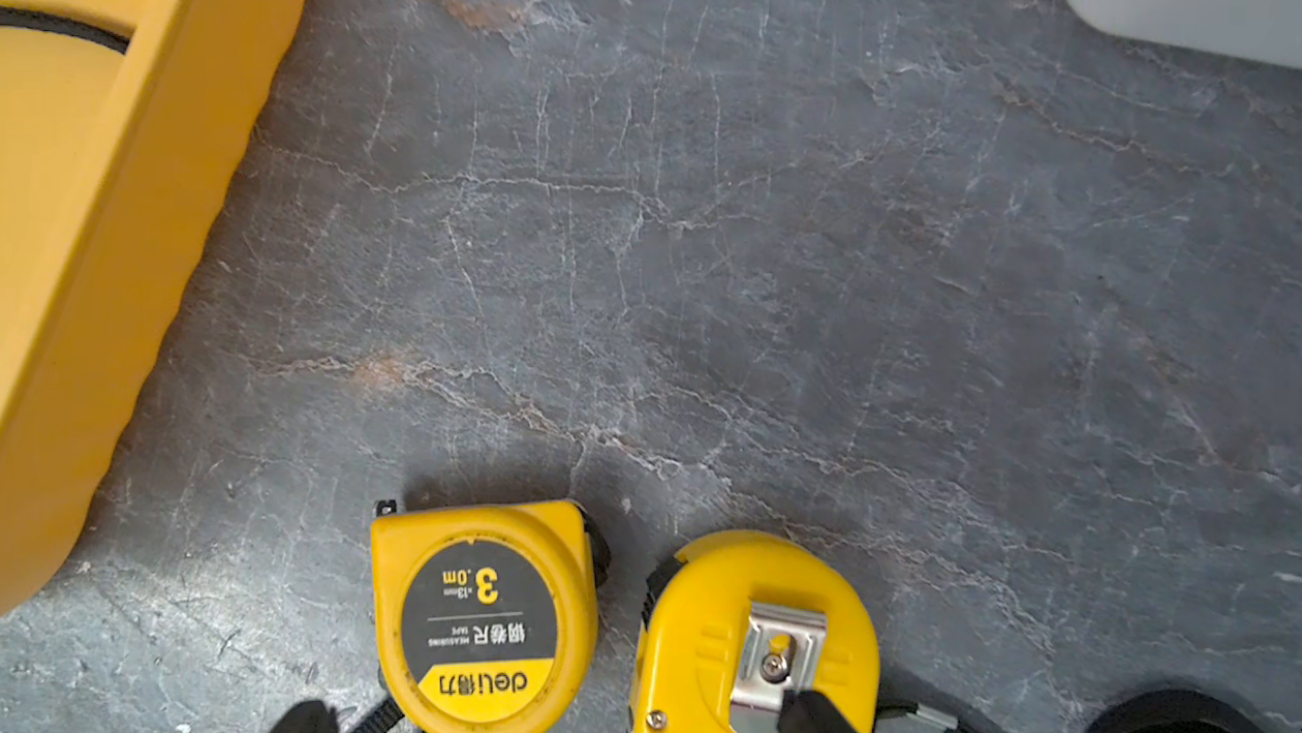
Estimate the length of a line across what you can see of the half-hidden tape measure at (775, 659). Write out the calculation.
Actual size ≈ 5.9 cm
Edge pixels: (640, 641), (879, 674)
Size in pixels = √((879 - 640)² + (674 - 641)²) = 241 px
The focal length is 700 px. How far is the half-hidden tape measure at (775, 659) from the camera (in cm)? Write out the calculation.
Distance = focal length × actual size / size in pixels = 700 × 5.9 / 241 = 17.1 cm
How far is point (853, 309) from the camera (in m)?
0.193
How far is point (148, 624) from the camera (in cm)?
20.3
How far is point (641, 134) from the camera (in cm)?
19.8
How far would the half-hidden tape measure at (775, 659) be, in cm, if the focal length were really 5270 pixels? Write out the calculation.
Distance = focal length × actual size / size in pixels = 5270 × 5.9 / 241 = 129.0 cm
